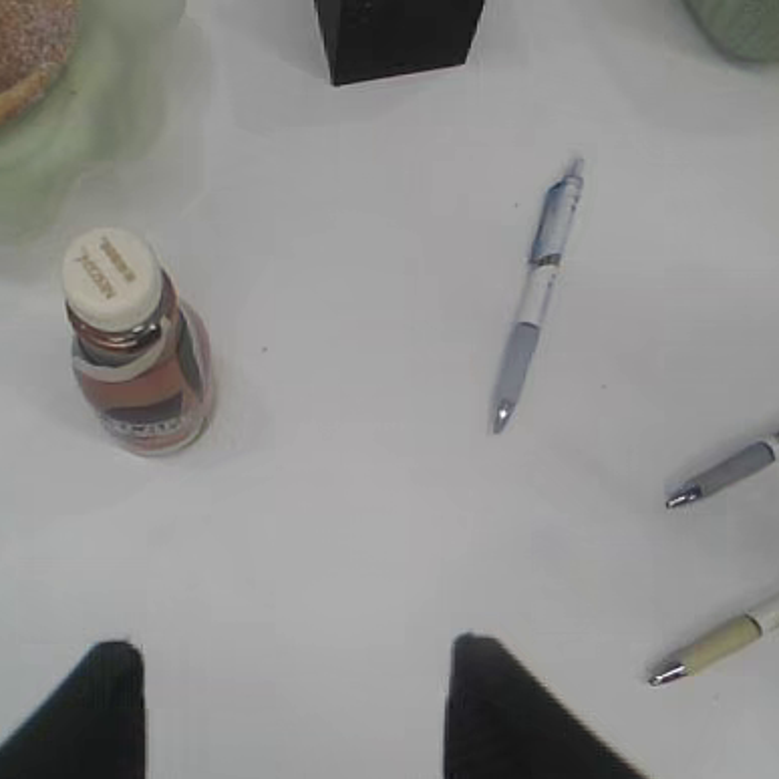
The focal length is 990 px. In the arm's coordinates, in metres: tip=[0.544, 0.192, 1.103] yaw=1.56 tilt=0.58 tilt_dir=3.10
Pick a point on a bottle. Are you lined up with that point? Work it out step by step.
Bottle: pixel (141, 353)
Going straight down, the gripper lands at: (266, 678)
Gap right in the picture ~ -0.047 m
Gap up in the picture ~ 0.113 m
Picture right, in the arm's axes = (cos(yaw), sin(yaw)) = (cos(1.56), sin(1.56)) = (0.011, 1.000)
Picture up, in the arm's axes = (-sin(yaw), cos(yaw)) = (-1.000, 0.011)
Move = gap right * picture right + gap up * picture up = -0.047 * (0.011, 1.000) + 0.113 * (-1.000, 0.011) = (-0.114, -0.046) m
Target = tip + move = (0.544, 0.192) + (-0.114, -0.046) = (0.430, 0.146) m
Length of the move = sqrt((-0.114)**2 + (-0.046)**2) = 0.123 m
Lined up (within 0.02 m)? 0.123 >= 0.02, so no
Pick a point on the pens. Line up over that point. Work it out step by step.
Pens: pixel (534, 290)
Going straight down, the gripper lands at: (266, 678)
Gap right in the picture ~ 0.129 m
Gap up in the picture ~ 0.186 m
Picture right, in the arm's axes = (cos(yaw), sin(yaw)) = (cos(1.56), sin(1.56)) = (0.011, 1.000)
Picture up, in the arm's axes = (-sin(yaw), cos(yaw)) = (-1.000, 0.011)
Move = gap right * picture right + gap up * picture up = 0.129 * (0.011, 1.000) + 0.186 * (-1.000, 0.011) = (-0.185, 0.131) m
Target = tip + move = (0.544, 0.192) + (-0.185, 0.131) = (0.359, 0.323) m
Length of the move = sqrt((-0.185)**2 + 0.131**2) = 0.227 m
Lined up before the move (within 0.02 m)? 0.227 >= 0.02, so no
